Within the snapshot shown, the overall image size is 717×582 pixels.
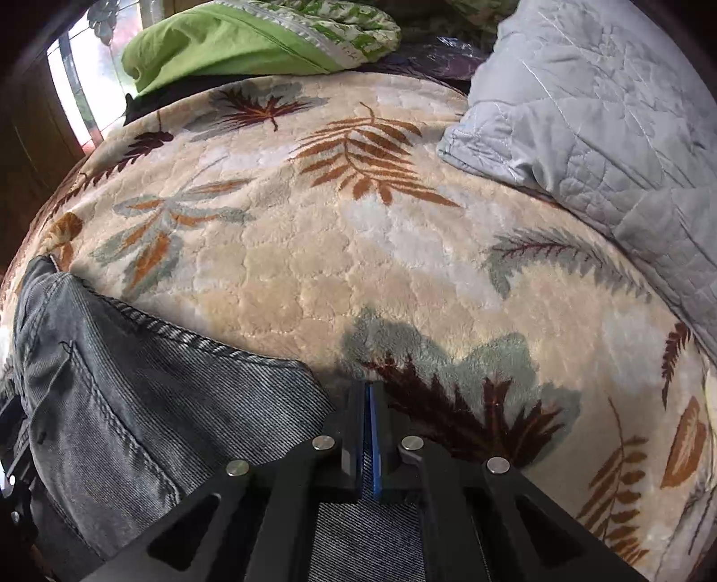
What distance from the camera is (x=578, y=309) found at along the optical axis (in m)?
0.163

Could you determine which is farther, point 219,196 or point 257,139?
point 257,139

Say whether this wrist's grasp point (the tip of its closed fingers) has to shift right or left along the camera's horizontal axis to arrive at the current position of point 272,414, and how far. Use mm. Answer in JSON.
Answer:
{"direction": "left", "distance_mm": 40}

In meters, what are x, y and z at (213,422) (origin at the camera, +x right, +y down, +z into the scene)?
(-0.066, 0.047, 0.102)

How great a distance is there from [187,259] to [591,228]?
0.357 metres

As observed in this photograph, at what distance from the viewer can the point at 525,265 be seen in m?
0.176

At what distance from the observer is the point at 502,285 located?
0.166 meters

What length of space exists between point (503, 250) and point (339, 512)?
191mm

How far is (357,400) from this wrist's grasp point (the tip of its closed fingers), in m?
0.027

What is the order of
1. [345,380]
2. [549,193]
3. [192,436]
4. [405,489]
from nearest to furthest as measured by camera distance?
[405,489], [192,436], [345,380], [549,193]

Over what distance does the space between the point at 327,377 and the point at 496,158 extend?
0.783ft

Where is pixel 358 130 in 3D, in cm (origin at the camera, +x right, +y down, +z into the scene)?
(-0.5, -17.3, 21.4)

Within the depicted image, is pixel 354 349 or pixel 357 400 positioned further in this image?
pixel 354 349

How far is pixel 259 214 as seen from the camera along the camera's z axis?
0.171 meters

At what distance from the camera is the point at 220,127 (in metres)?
0.232

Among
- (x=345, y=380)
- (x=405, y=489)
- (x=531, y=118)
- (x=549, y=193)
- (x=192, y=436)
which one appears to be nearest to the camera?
(x=405, y=489)

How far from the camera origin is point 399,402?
0.428ft

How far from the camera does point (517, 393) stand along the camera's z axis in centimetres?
13.6

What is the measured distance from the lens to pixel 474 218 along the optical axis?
0.623 feet

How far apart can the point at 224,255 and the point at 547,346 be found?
0.214 meters

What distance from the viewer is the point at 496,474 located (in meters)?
0.061

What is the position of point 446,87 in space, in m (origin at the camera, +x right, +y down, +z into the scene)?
(0.111, -0.307, 0.264)

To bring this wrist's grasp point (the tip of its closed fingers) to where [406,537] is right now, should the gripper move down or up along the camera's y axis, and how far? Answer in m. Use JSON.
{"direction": "down", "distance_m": 0.056}

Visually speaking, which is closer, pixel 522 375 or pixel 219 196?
pixel 522 375

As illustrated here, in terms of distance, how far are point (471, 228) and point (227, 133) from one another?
0.268 m

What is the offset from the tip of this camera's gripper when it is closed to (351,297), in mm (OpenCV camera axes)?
(-8, -46, 22)

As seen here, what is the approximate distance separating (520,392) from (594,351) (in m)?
0.083
